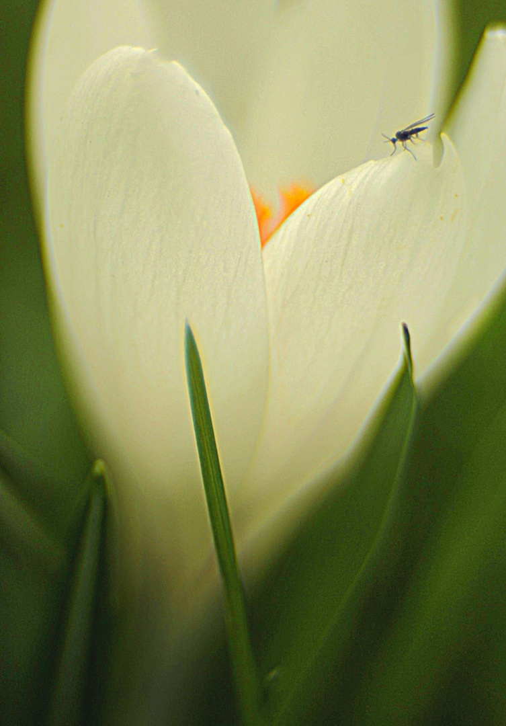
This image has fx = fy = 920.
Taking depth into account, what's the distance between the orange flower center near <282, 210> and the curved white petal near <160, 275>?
I'd say 2.1cm.
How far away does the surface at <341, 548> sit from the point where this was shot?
5.0cm or so.
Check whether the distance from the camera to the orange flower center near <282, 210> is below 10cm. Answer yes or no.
Yes.
